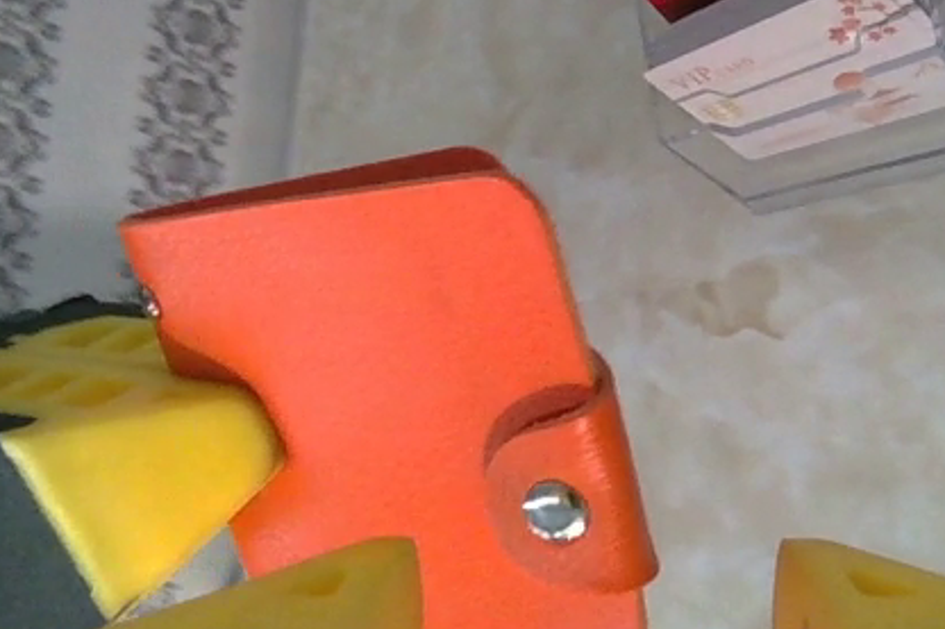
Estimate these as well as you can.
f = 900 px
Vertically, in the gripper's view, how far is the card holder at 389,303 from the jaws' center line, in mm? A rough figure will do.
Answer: up: 7
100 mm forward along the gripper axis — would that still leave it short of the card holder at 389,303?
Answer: no
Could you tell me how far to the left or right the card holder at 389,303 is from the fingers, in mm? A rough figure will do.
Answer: left: 31
